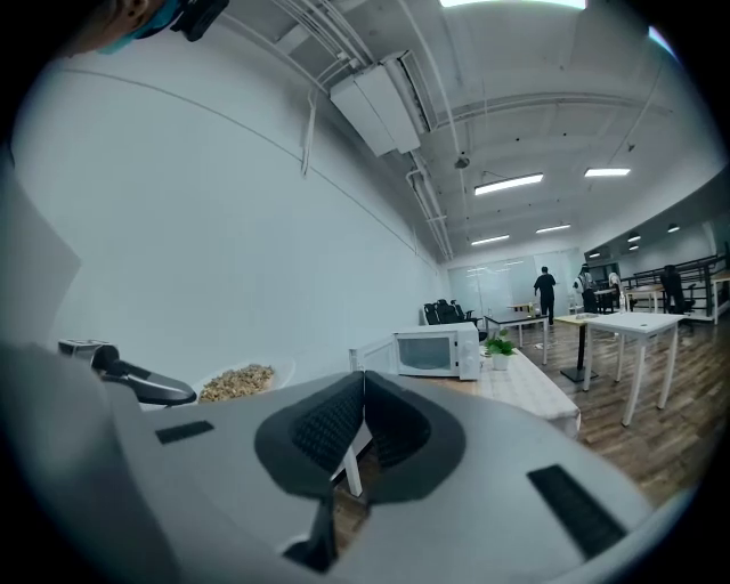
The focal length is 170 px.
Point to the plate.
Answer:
(238, 381)

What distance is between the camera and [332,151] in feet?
4.271

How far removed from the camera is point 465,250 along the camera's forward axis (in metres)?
5.644

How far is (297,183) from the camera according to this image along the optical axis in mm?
907

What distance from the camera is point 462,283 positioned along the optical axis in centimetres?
572.0

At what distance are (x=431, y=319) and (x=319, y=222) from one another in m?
2.326

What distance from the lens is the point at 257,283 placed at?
660 mm

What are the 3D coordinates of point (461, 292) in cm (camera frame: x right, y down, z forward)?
(343.0, 11.7, 572.5)

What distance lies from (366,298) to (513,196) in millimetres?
5220

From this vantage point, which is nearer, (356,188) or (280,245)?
(280,245)

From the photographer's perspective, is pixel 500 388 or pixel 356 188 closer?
pixel 500 388

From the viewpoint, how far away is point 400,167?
2538 millimetres

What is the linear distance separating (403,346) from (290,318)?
61.7cm

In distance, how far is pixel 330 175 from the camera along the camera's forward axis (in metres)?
1.208

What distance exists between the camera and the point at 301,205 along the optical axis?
0.924 metres

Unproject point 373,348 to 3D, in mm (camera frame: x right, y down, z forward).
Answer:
(34, 261, 735)

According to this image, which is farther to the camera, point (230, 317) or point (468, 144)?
point (468, 144)

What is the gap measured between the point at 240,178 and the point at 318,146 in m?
0.866

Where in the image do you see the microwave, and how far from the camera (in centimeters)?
(439, 349), 82.6 centimeters
